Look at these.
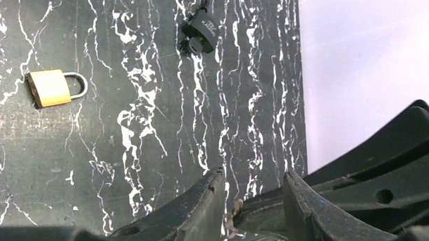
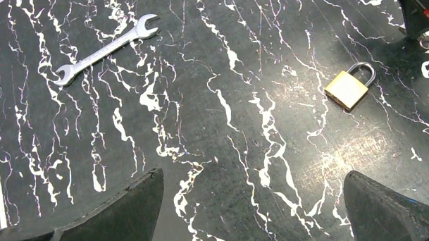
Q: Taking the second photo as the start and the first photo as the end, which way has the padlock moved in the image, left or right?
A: left
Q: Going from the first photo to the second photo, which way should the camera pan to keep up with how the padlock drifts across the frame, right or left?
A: right
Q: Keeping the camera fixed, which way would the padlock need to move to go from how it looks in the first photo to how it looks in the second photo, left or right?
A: right
